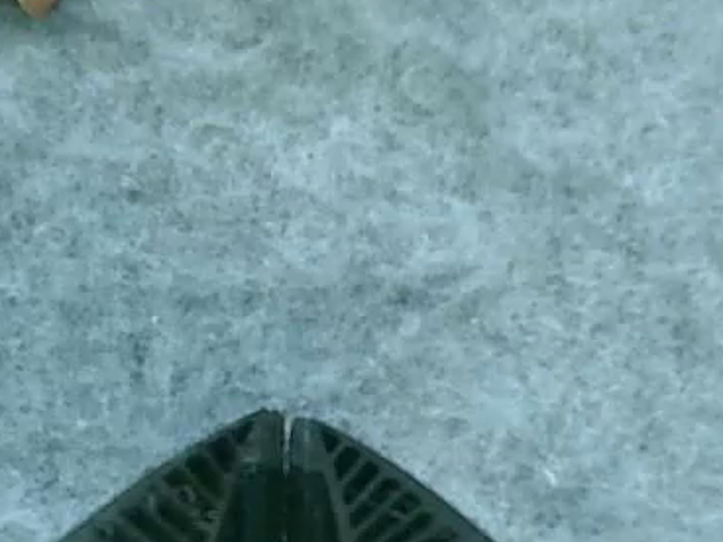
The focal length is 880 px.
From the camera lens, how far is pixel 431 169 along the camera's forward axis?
14.4 centimetres

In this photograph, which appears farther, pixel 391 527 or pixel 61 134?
pixel 61 134

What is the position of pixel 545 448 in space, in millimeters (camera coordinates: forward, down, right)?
(136, 27, 28)

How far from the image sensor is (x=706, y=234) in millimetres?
139

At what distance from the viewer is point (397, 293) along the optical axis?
141 millimetres

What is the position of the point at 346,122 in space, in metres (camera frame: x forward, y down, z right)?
(0.146, -0.025, -0.002)

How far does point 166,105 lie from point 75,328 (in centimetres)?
4.0

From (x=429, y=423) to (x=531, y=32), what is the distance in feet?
0.215

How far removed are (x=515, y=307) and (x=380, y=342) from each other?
0.022 meters

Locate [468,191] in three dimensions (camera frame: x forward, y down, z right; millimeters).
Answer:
(143, -13, 17)

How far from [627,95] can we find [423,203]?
0.121 ft

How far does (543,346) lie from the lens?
13.8 centimetres

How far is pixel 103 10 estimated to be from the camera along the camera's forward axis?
0.153 m

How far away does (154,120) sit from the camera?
0.489 ft

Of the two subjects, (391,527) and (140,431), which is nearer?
(391,527)

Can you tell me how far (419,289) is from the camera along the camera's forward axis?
0.141 metres

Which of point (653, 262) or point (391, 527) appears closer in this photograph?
point (391, 527)

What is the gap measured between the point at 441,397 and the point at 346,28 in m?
0.063

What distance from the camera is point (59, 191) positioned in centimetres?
14.9

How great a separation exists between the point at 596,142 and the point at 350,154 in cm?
3.9

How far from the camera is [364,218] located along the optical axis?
14.4 cm
